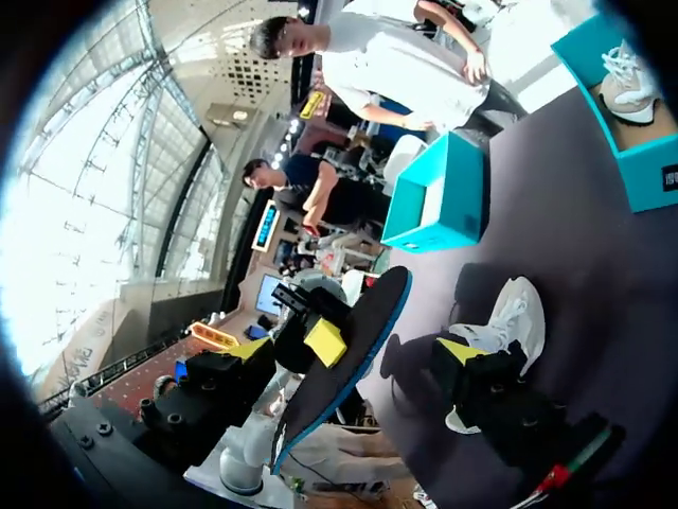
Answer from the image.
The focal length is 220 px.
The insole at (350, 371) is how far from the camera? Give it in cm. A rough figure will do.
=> 12cm
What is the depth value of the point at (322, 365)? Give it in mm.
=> 177mm
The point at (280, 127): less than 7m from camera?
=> yes
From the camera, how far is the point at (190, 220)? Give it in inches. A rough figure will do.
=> 189in
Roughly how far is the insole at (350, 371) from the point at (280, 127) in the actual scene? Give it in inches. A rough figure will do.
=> 271in
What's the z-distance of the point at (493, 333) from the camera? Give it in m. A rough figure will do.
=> 0.27m
